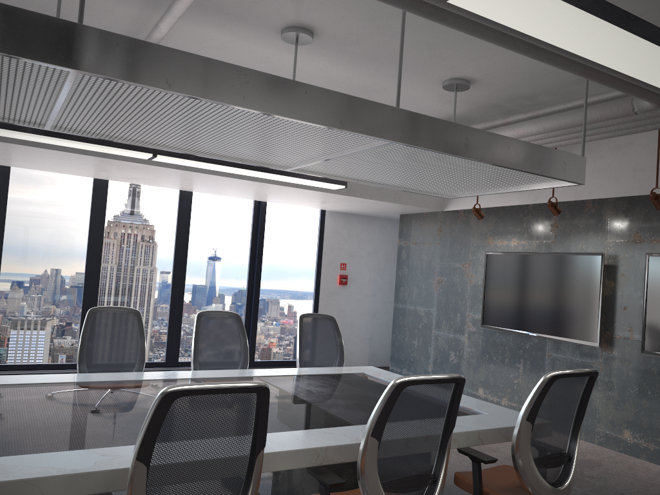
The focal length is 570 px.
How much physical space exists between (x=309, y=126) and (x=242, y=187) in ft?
14.2

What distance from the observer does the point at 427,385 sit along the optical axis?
247 cm

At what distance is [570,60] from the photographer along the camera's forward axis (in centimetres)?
318

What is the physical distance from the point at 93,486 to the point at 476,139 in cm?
269

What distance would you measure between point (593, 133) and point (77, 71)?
3.82 m

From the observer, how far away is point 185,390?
1842mm

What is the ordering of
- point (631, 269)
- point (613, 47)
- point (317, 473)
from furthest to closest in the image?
point (631, 269), point (317, 473), point (613, 47)

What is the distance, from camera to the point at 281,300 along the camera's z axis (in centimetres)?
891

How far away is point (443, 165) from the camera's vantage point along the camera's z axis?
3774 mm

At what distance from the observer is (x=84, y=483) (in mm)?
2115

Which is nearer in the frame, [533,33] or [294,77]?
[533,33]

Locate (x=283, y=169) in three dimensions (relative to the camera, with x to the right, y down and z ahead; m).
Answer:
(-0.35, -0.59, 4.28)

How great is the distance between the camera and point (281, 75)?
534cm

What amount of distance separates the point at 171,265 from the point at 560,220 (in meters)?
5.15

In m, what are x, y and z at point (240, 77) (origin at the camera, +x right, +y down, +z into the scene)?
(-0.42, -0.79, 2.67)

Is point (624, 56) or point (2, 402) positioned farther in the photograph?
point (2, 402)

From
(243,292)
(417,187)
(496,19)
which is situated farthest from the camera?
(243,292)

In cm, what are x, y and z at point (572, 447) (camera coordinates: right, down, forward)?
(131, 108, 308)

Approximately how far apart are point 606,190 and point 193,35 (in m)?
4.37

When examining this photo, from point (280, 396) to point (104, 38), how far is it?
90.4 inches

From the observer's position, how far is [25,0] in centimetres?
413

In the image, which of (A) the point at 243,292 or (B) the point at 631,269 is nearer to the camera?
(B) the point at 631,269

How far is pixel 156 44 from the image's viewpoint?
248cm
